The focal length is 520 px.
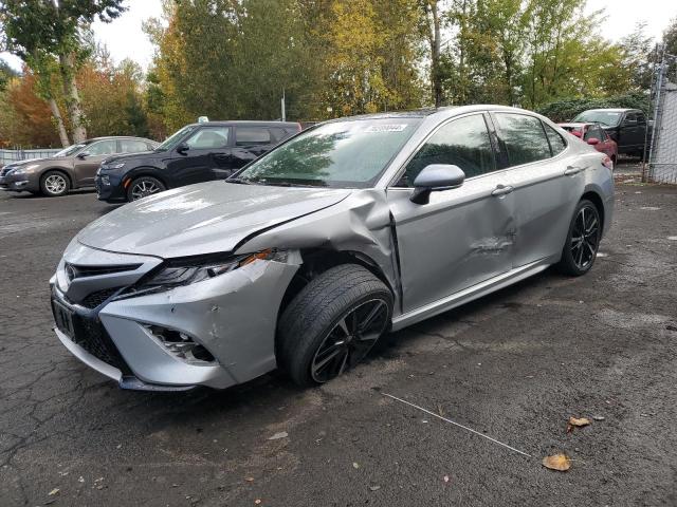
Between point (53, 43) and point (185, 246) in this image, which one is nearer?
point (185, 246)

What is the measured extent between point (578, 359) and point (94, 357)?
8.98ft

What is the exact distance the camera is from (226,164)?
10.2 meters

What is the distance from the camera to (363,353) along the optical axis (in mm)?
3082

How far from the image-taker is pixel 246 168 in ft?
13.5

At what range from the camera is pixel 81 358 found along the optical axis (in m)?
2.68

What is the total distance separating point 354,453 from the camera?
234 cm

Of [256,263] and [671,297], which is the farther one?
[671,297]

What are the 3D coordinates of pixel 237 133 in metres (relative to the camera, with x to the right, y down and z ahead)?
(-2.00, -2.38, 10.41)

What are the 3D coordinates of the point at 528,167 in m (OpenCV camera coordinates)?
(1.48, -0.67, 4.09)

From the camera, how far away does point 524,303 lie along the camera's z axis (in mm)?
4203

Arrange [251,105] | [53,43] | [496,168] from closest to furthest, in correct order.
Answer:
[496,168] → [53,43] → [251,105]

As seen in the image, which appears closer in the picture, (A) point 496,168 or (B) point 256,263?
(B) point 256,263

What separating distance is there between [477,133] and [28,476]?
3362 mm

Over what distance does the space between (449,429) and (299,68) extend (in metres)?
23.6

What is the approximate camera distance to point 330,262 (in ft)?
9.71

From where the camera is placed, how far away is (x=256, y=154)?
10.4m

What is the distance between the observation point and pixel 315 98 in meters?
25.7

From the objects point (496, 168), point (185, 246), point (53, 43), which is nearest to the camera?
point (185, 246)

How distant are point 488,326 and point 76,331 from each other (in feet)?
8.60

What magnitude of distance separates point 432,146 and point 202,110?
23.7 meters

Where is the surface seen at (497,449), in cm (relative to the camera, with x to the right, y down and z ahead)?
(71, 87, 234)

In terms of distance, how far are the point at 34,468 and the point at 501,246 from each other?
10.1 feet
